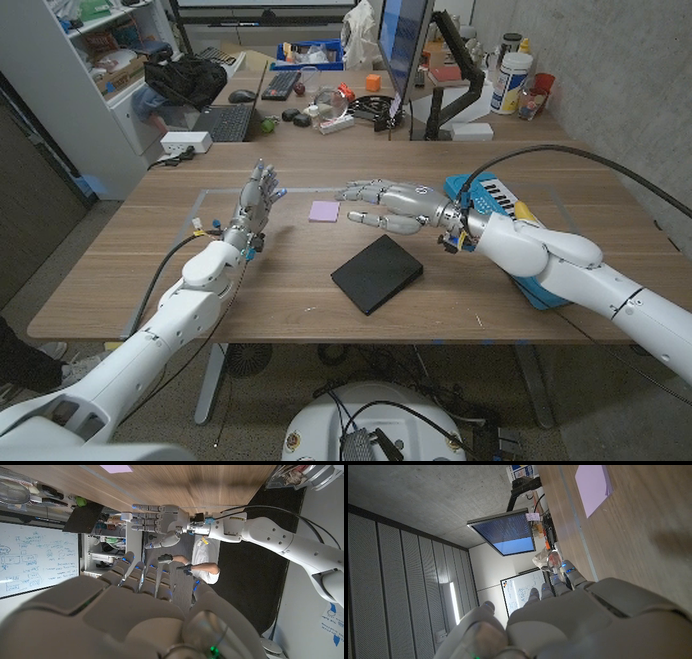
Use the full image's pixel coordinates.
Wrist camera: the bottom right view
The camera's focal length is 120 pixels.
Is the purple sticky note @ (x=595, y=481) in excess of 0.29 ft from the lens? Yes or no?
yes
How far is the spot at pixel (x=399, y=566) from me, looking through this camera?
approx. 4.2 ft
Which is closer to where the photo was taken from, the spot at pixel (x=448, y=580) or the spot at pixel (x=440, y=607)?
the spot at pixel (x=440, y=607)
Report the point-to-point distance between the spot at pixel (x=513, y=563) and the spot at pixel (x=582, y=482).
approx. 7.1 ft
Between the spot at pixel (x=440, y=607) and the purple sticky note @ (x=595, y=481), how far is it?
approx. 6.4 ft
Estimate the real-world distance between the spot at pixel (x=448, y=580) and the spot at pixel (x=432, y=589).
approx. 1.0 ft
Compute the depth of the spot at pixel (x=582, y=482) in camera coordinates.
approx. 0.6 ft
